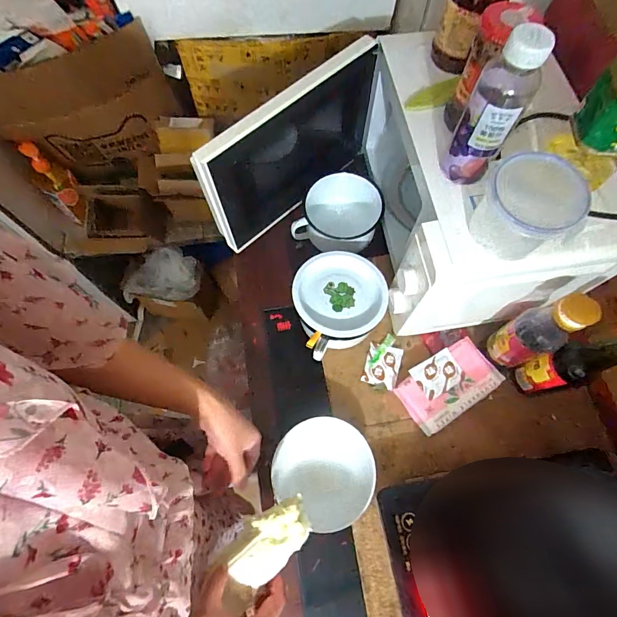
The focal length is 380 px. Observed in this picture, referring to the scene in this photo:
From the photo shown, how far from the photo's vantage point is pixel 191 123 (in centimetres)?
90.4

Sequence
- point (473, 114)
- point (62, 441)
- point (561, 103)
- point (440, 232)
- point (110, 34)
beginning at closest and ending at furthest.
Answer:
point (62, 441), point (473, 114), point (440, 232), point (561, 103), point (110, 34)

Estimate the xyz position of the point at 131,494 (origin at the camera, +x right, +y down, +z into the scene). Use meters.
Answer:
(-0.097, 0.102, 0.207)

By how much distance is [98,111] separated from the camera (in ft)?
2.58

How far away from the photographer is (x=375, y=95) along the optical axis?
0.67 meters

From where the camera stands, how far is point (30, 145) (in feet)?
2.83

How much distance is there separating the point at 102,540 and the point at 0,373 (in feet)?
0.36

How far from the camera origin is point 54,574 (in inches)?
7.33

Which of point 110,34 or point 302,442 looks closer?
point 302,442

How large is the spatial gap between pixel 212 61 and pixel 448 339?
0.73 metres

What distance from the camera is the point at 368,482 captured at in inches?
21.31

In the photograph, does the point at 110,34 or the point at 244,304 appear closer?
the point at 110,34

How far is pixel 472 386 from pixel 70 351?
560 millimetres

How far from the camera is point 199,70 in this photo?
0.80 m

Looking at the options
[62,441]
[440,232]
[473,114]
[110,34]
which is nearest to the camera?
[62,441]

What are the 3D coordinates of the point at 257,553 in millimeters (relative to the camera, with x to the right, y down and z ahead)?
(-56, 271, 415)

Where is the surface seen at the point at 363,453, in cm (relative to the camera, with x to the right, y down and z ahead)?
(8.1, 21.5, 55.8)

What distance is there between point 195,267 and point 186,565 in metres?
0.99

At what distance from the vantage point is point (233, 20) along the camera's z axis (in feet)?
2.30

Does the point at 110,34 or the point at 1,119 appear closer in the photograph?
the point at 110,34

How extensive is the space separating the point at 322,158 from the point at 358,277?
0.30m

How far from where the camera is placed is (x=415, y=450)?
0.61 meters

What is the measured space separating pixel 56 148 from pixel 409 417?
99.7 cm
